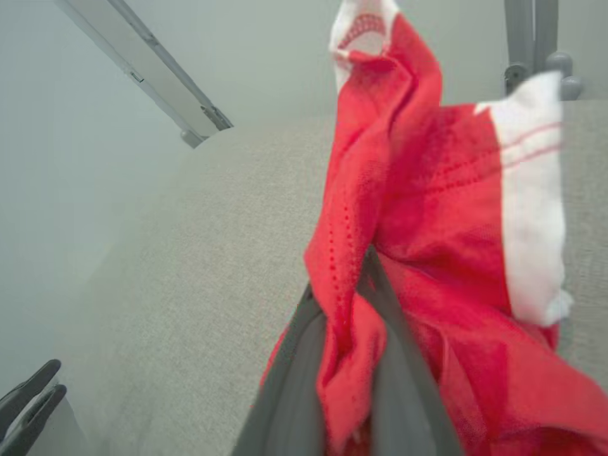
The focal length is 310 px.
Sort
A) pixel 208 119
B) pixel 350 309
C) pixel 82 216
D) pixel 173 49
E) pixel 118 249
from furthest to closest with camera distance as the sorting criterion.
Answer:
pixel 208 119 > pixel 173 49 > pixel 82 216 > pixel 118 249 > pixel 350 309

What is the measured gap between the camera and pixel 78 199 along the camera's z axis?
0.817 m

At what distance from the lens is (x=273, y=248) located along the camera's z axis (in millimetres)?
322

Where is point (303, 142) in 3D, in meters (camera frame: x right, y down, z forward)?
(0.001, -0.116, 0.425)

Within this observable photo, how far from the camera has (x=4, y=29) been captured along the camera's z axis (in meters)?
0.723

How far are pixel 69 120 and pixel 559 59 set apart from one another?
108.4 centimetres

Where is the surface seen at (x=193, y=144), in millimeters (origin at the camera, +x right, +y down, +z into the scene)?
(-392, -302, 1171)

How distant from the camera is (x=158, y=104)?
1088 millimetres

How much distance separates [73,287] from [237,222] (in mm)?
575

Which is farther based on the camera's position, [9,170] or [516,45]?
[9,170]

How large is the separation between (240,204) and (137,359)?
0.207m

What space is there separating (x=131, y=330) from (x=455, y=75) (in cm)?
66.5

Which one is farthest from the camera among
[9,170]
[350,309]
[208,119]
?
[208,119]

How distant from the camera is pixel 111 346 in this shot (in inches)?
15.76

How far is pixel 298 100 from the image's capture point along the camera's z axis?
34.93 inches

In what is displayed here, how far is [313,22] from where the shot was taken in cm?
64.0

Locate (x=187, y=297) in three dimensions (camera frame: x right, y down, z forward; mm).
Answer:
(-127, 77, 359)

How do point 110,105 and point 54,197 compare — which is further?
point 110,105

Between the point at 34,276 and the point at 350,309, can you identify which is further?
the point at 34,276

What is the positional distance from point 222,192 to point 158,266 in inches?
5.06

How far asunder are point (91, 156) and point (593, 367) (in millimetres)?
1058

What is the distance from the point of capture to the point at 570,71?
0.452 meters

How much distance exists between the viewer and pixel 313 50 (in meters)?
0.703
